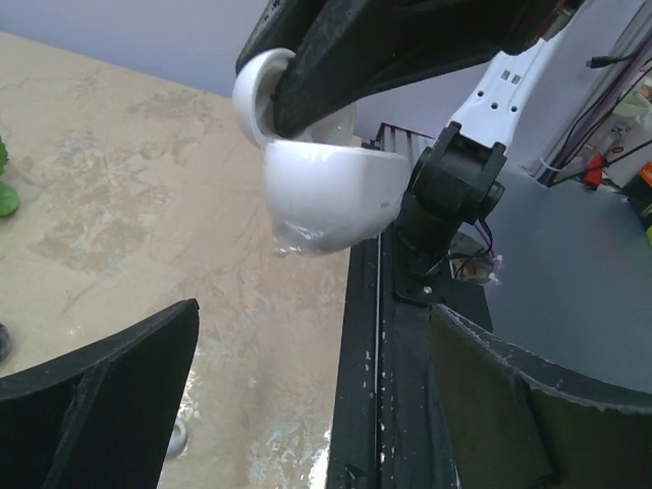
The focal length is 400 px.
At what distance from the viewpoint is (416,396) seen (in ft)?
1.148

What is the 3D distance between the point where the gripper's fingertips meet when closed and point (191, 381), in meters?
0.211

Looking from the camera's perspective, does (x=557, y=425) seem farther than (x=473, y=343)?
No

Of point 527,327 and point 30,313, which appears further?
point 527,327

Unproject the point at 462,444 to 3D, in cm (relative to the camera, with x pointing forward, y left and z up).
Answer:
(10.7, -3.5, -5.3)

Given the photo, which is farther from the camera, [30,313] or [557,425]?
[30,313]

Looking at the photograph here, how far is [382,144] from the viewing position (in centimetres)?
68.0

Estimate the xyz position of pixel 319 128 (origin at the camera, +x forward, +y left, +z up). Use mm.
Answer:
(121, 4, 36)

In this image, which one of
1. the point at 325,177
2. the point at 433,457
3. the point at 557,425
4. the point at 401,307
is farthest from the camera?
the point at 401,307

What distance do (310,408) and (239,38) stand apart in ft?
1.842

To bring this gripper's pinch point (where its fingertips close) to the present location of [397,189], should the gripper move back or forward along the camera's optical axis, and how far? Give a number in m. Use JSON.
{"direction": "back", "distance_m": 0.036}

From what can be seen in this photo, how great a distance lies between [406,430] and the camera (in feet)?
1.073

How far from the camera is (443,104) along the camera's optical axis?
0.672 meters

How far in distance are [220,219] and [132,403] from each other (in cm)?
36.3

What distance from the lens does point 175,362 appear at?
125mm

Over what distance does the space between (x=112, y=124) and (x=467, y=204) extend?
1.494 ft

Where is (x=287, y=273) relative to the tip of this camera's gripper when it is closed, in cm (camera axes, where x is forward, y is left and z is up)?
(26.9, 3.9, -0.3)

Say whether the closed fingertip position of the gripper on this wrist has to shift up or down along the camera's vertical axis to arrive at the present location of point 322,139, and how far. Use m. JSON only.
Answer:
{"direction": "up", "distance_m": 0.058}

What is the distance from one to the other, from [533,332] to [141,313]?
0.403 m

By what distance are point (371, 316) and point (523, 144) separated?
47.8cm

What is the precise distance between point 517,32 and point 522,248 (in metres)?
0.478

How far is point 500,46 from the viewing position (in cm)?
12.5

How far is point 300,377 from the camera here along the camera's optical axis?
0.340 metres

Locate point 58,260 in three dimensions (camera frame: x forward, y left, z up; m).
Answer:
(0.357, 0.249, -0.011)

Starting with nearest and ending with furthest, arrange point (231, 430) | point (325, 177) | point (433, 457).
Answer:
point (325, 177), point (231, 430), point (433, 457)

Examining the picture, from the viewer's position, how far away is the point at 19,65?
1.823 ft

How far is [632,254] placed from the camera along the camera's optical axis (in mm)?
613
